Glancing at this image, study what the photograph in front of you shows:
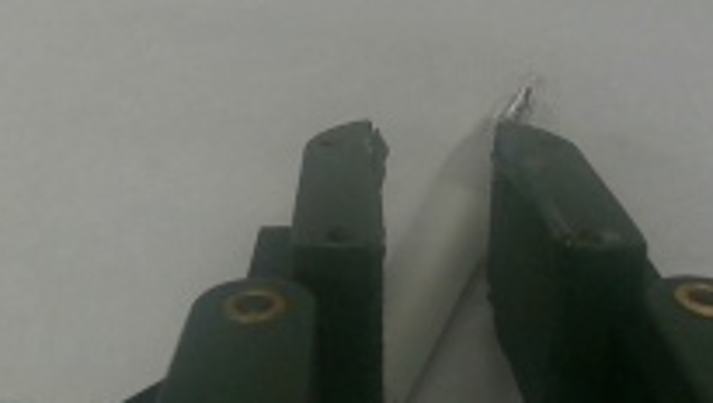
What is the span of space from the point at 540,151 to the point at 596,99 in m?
0.037

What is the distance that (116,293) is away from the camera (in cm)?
11.6

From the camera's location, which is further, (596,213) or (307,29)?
(307,29)

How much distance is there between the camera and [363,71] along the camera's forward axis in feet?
0.420

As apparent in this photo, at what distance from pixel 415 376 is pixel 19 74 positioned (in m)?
0.086

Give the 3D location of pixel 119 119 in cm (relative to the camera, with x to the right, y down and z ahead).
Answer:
(-3.9, -1.4, 12.8)

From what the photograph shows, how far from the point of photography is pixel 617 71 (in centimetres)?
12.5

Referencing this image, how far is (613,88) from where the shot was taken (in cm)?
12.3

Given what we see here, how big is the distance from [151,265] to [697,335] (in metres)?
0.080

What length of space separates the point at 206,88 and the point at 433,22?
0.040m

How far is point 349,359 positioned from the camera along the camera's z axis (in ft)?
0.247

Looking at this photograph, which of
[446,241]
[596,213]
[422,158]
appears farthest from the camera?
[422,158]

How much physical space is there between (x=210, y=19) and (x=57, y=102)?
0.097ft

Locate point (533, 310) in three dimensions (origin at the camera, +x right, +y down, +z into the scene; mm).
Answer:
(19, 12, 80)

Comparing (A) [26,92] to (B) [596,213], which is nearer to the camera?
(B) [596,213]

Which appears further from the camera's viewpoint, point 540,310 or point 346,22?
point 346,22

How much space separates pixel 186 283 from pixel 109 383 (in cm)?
1.8

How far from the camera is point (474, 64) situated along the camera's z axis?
0.127 metres

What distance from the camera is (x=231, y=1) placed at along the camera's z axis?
5.33 inches

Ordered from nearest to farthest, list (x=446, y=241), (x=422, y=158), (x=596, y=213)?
(x=596, y=213)
(x=446, y=241)
(x=422, y=158)

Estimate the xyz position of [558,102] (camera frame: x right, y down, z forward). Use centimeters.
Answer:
(3.3, -1.6, 12.3)

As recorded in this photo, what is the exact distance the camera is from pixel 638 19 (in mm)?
128

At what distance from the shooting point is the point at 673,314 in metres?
0.068
